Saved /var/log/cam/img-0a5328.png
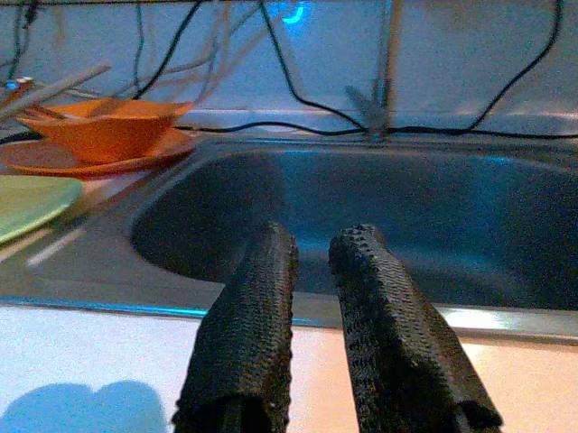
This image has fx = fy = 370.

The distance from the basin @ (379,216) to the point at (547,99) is 28.2 cm.
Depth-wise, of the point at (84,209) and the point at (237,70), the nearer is the point at (84,209).
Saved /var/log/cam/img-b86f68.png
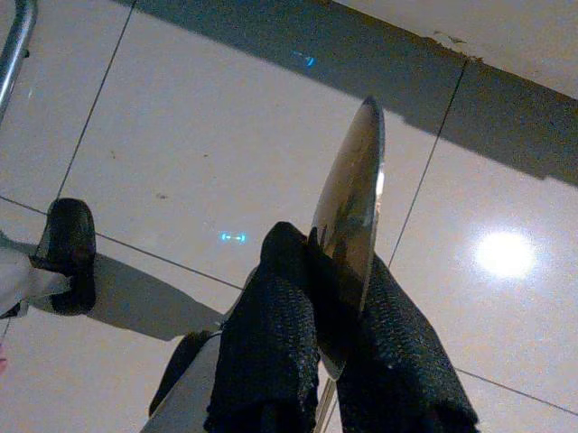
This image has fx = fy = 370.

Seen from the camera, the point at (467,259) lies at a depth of 60.4 cm.
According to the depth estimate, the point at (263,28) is 60.6 cm from the camera.
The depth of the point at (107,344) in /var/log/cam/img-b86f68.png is 61.2 cm.
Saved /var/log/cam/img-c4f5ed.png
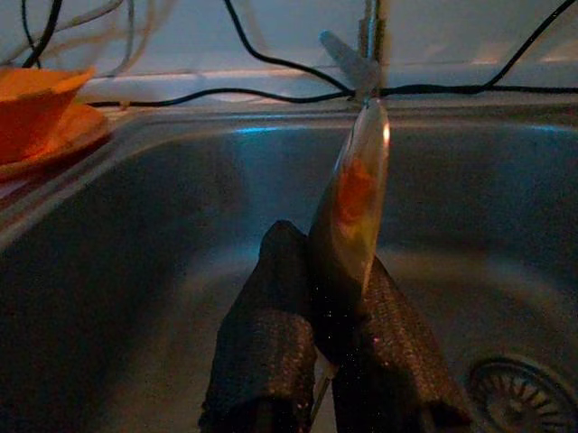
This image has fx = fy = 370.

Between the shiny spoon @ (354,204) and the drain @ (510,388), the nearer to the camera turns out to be the shiny spoon.
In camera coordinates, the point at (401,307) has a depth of 6.5 cm.
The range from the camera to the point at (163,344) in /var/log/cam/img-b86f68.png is 61.2 cm.
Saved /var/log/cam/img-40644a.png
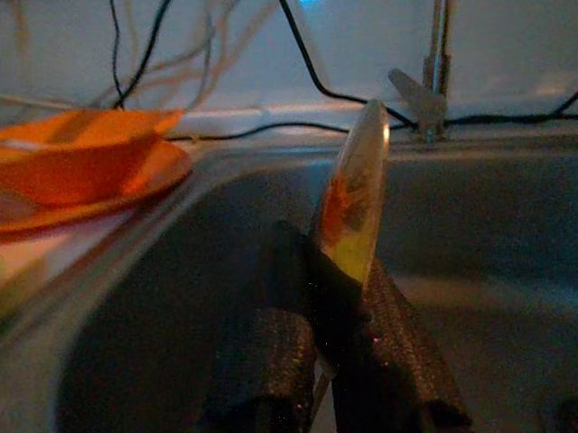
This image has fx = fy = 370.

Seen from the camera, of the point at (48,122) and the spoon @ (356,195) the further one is the point at (48,122).
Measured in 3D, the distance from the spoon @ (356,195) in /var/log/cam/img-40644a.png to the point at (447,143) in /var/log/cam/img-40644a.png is 34.6 cm.
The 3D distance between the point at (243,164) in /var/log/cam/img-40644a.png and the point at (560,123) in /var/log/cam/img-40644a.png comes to 34.1 cm.
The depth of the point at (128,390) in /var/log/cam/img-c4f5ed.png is 28.8 cm.
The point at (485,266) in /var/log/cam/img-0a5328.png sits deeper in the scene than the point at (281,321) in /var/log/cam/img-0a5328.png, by 41.4 cm.
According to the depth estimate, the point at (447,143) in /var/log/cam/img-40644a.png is 37.2 cm from the camera.
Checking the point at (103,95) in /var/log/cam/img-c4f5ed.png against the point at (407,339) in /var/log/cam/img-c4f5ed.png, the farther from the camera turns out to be the point at (103,95) in /var/log/cam/img-c4f5ed.png.
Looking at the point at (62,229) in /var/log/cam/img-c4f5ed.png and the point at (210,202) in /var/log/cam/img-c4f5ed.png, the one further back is the point at (210,202) in /var/log/cam/img-c4f5ed.png.
